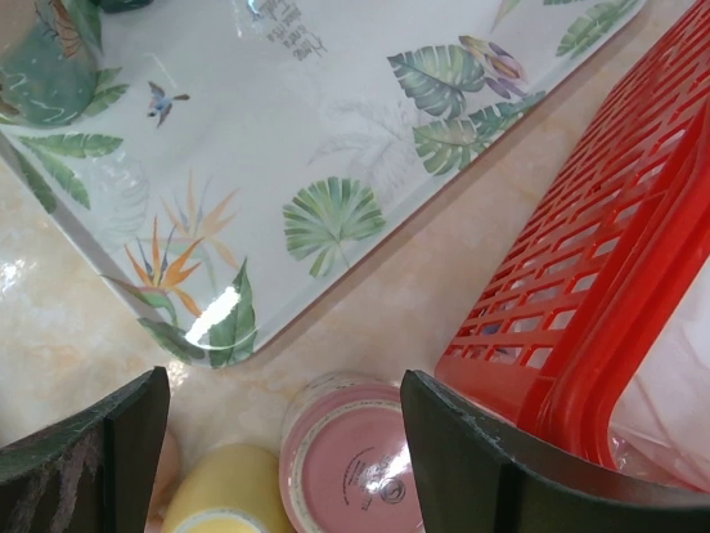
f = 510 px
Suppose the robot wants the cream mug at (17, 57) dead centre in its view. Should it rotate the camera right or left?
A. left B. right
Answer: A
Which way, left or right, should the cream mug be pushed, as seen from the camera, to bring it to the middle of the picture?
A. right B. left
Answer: A
